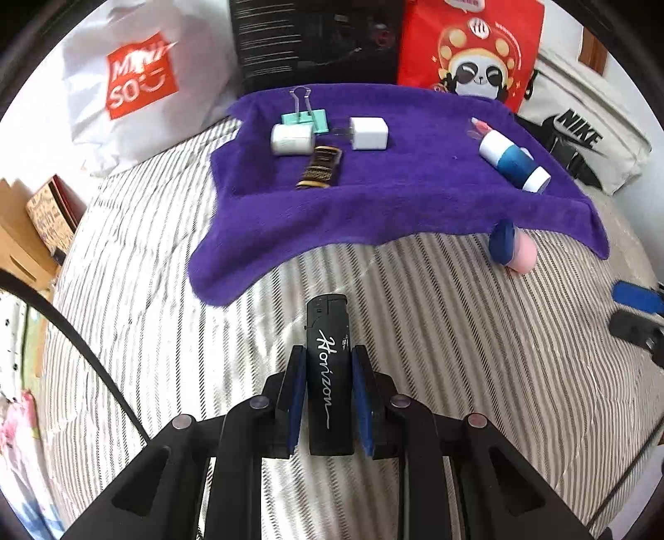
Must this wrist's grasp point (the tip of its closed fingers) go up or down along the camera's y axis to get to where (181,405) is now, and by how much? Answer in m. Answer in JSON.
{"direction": "down", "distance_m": 0.030}

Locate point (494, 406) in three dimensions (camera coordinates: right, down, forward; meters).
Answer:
(0.093, 0.066, 0.109)

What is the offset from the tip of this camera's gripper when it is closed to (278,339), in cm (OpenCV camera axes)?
(-2.6, -0.8, 0.2)

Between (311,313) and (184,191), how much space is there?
173 millimetres

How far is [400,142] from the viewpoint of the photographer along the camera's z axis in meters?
0.211

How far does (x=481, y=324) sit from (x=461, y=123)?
0.271m

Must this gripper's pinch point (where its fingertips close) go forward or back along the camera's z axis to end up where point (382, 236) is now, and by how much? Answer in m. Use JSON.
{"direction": "forward", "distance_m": 0.023}

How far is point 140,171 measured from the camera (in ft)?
0.730

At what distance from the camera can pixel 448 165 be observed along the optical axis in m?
0.196

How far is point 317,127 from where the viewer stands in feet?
0.686

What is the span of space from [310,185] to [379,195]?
52 millimetres

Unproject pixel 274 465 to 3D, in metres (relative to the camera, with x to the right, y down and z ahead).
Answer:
(-0.026, 0.086, 0.101)

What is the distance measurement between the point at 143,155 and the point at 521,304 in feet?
1.348

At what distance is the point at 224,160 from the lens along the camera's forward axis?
0.149 meters

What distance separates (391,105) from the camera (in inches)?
9.44

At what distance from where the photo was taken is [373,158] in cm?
19.7

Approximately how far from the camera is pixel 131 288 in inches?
5.89

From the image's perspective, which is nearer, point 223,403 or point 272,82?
point 223,403

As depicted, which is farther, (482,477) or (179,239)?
(179,239)

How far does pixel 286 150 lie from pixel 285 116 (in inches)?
2.11

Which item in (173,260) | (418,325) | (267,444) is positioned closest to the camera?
(267,444)

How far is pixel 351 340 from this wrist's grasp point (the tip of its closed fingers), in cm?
1.5

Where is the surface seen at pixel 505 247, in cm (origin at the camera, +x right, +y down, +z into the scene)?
(11.5, -2.7, 13.5)

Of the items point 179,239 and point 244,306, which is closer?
point 244,306

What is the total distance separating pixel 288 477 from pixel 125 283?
0.176 m

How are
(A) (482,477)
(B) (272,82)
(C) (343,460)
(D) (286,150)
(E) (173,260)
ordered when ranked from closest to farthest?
1. (A) (482,477)
2. (C) (343,460)
3. (E) (173,260)
4. (D) (286,150)
5. (B) (272,82)

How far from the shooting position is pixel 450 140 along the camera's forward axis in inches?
8.68
